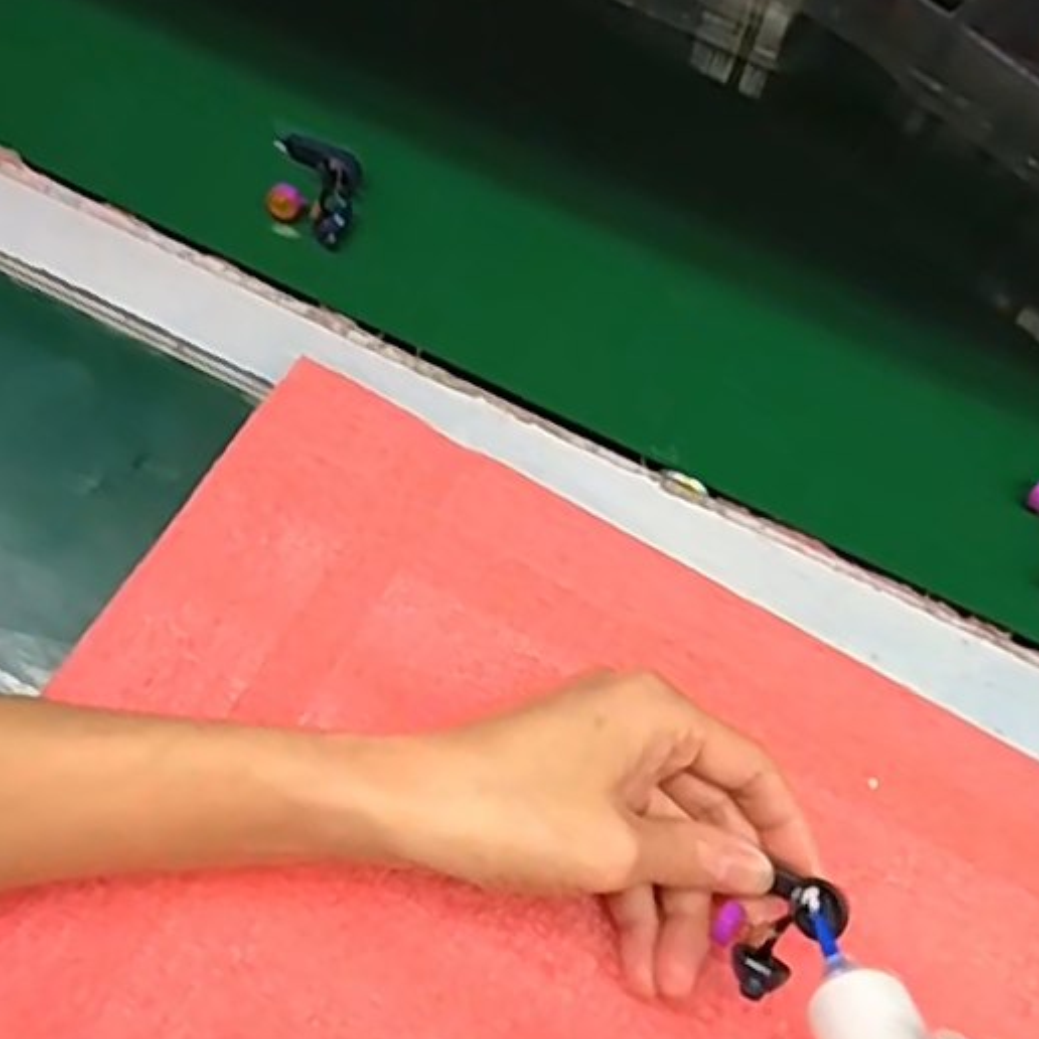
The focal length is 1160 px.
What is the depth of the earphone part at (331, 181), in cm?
43.4
